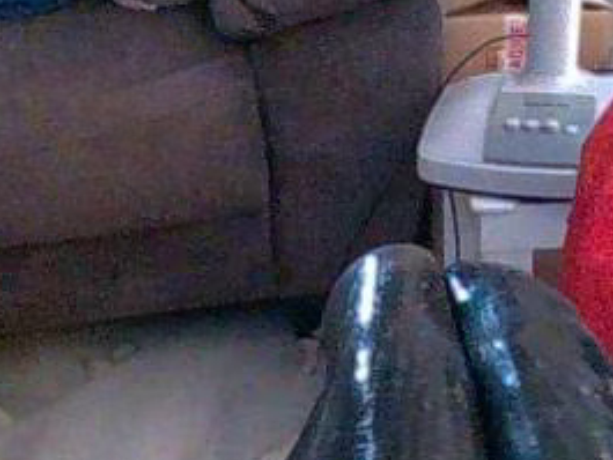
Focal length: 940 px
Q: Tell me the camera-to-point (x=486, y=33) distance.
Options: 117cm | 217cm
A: 117cm
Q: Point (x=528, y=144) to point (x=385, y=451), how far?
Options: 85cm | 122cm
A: 85cm
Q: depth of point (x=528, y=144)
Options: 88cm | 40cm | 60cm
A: 88cm
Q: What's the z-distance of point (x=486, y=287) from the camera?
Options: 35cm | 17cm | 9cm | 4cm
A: 9cm
